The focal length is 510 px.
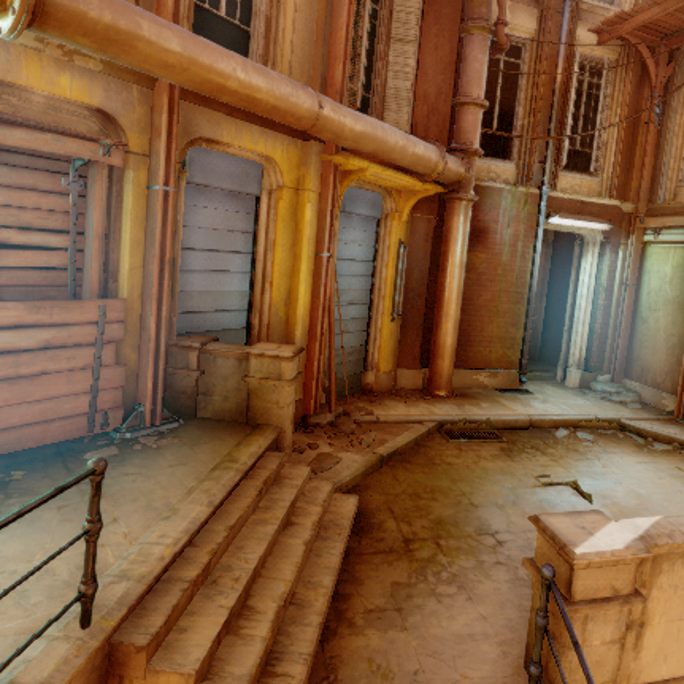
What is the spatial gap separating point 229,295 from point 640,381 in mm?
9424

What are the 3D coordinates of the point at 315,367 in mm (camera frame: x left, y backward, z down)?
(373, -8067, 364)

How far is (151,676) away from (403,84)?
9.28 meters

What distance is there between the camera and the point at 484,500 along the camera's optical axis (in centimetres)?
650

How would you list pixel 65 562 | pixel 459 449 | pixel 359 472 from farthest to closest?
1. pixel 459 449
2. pixel 359 472
3. pixel 65 562

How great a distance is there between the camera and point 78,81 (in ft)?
17.0

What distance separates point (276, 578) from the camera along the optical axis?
4.45 meters

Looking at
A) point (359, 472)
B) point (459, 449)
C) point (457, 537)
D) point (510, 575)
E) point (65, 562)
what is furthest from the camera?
point (459, 449)

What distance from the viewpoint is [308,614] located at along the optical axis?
4.25 metres

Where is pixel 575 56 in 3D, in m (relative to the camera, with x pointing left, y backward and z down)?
(-5.21, -10.29, -6.39)

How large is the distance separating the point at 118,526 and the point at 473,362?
26.9ft

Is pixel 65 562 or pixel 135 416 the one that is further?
pixel 135 416

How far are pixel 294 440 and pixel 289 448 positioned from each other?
755mm

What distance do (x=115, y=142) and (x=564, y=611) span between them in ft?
18.6

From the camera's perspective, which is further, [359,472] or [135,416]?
[359,472]

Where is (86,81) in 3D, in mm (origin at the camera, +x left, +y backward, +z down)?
(2527, -5228, -2628)

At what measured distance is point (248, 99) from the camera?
5.45m

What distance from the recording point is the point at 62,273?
565 cm

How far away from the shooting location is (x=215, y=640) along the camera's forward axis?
3632 millimetres

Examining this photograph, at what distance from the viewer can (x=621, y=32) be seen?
9658 mm

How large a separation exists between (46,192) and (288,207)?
3.11 meters

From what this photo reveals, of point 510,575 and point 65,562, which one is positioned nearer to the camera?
point 65,562

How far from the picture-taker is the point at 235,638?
3.81 m
